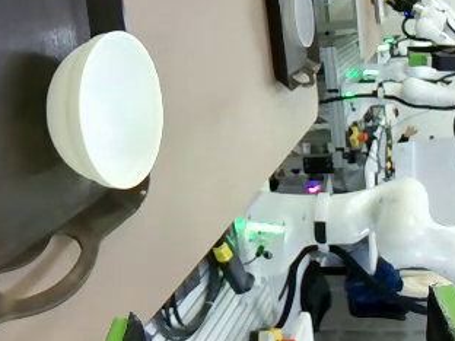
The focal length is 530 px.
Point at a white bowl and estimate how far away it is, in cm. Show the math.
Location: (107, 110)
Edge pixels: (104, 34), (104, 185)
Size in pixels = 185 - 34 = 151 px
Physical size ~ 10.2 cm
Distance from the camera = focal length * physical size / size in pixels = 530 * 10.2 / 151 = 35.8 cm
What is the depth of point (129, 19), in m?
0.495
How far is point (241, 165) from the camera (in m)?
0.751
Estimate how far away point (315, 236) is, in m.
1.088
